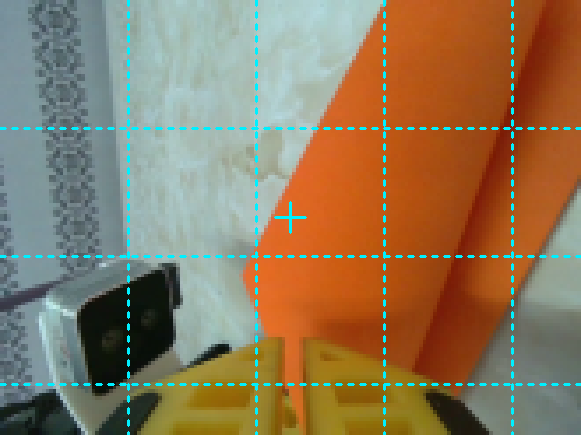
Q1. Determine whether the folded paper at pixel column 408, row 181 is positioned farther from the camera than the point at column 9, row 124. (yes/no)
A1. no

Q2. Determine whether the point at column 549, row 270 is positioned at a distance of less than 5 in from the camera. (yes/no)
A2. yes

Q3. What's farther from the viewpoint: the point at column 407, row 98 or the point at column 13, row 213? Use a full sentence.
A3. In this photo, of the point at column 407, row 98 and the point at column 13, row 213, the more distant one is the point at column 13, row 213.

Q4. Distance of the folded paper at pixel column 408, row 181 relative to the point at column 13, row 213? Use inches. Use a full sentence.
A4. The point at column 13, row 213 and the folded paper at pixel column 408, row 181 sit about 27.8 in from each other.

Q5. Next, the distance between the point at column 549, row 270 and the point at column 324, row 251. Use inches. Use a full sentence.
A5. The estimated distance from the point at column 324, row 251 to the point at column 549, row 270 is 2.1 in.

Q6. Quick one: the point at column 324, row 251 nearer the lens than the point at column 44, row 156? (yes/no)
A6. yes

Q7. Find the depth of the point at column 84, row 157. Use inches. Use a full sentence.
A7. From the viewpoint of this photo, the point at column 84, row 157 is 25.0 in away.

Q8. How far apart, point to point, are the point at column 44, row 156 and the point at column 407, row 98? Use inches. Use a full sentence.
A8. The actual distance between the point at column 44, row 156 and the point at column 407, row 98 is close to 27.3 in.

